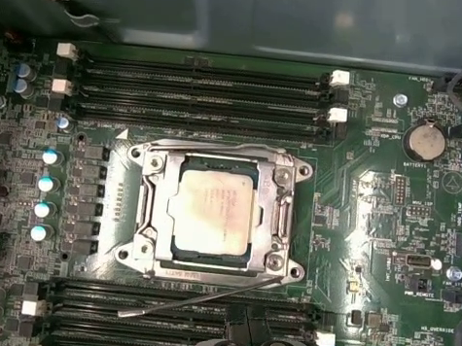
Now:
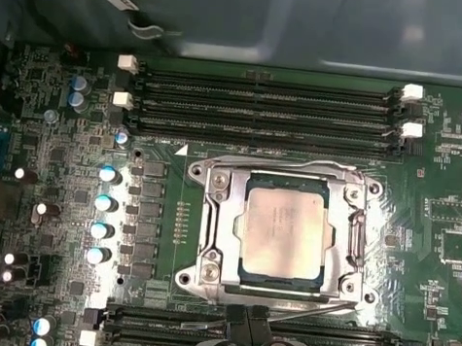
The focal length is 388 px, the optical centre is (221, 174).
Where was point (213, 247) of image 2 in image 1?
[149, 225]
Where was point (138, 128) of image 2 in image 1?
[79, 114]
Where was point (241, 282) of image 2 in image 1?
[174, 257]
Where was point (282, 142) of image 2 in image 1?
[217, 126]
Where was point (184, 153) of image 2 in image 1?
[124, 136]
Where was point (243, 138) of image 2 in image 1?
[180, 122]
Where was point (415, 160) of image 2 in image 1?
[346, 143]
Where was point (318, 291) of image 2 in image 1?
[245, 266]
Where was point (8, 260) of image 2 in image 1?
out of view
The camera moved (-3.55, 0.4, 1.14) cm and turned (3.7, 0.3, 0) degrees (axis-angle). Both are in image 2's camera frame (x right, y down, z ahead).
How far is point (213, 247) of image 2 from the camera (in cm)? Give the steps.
In image 1: (149, 225)
Lens distortion: small
Without the rotation = (149, 225) rotated by (-3.7, -0.3, 0) degrees = (146, 251)
Shift in x = 146 - 213 = -67 px
Pixels from centre = 146 - 221 = -75 px
Depth = (focal length * move right - pixels from centre * move ahead) / shift = (388 * (-3.55) - (-75) * 1.14) / (-67) = (-1377.4 - (-85.5)) / (-67) = -1291.9 / (-67) = 19.3 cm
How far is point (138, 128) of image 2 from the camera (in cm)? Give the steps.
In image 1: (79, 114)
Lens distortion: small
Without the rotation = (79, 114) rotated by (-3.7, -0.3, 0) degrees = (78, 139)
Shift in x = 78 - 138 = -60 px
Pixels from centre = 78 - 221 = -143 px
Depth = (focal length * move right - pixels from centre * move ahead) / shift = (388 * (-3.55) - (-143) * 1.14) / (-60) = (-1377.4 - (-163.02)) / (-60) = -1214.38 / (-60) = 20.2 cm
